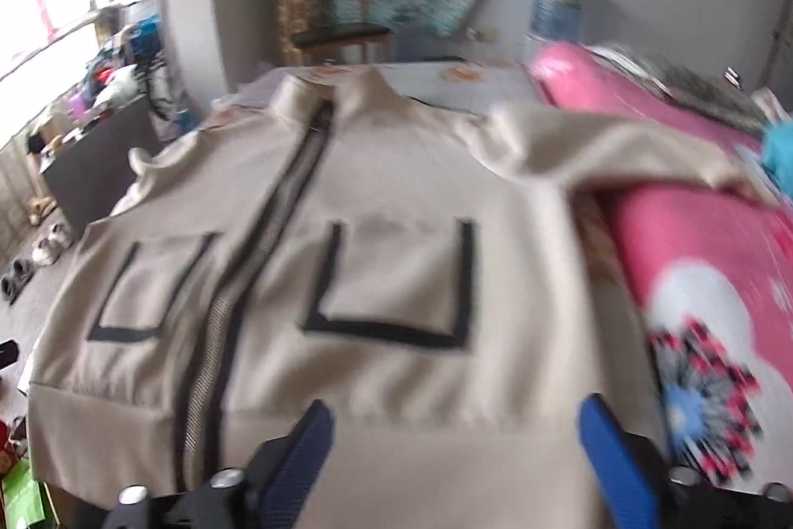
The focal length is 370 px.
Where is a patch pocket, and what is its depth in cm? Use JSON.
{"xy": [392, 283], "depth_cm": 25.0}
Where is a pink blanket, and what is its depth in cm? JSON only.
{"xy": [735, 266], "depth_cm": 25.7}
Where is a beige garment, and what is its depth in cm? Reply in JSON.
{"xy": [455, 470], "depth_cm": 18.8}
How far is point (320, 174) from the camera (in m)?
0.340
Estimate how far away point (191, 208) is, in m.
0.306
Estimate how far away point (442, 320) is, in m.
0.238
